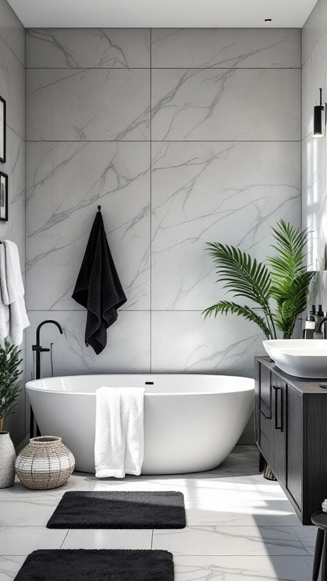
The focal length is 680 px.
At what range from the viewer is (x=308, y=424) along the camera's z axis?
2532 mm

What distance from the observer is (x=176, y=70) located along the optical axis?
499 centimetres

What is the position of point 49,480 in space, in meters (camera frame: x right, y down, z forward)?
(-0.65, 1.08, 3.85)

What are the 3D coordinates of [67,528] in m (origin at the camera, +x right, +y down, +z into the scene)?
(-0.47, 1.16, 3.29)

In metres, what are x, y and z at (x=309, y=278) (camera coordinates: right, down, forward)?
(0.97, -0.08, 4.55)

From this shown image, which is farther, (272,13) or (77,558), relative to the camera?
(272,13)

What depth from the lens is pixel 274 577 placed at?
274cm

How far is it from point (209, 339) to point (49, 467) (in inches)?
64.9

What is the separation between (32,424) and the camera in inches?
179

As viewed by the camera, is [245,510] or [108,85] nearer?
[245,510]

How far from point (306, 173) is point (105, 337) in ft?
6.02

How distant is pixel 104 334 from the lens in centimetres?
489

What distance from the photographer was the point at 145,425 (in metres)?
4.07

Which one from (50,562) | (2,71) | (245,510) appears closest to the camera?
(50,562)

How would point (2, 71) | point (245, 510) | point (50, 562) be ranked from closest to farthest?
point (50, 562)
point (245, 510)
point (2, 71)

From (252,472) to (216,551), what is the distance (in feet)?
4.36

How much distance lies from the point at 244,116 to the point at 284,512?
111 inches

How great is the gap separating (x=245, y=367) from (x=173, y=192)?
1.38 metres

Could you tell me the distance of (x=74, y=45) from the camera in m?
5.00

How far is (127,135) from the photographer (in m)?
5.00

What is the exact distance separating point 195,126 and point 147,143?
1.20 feet

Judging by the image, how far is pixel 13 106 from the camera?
15.4 ft

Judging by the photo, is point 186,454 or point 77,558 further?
point 186,454
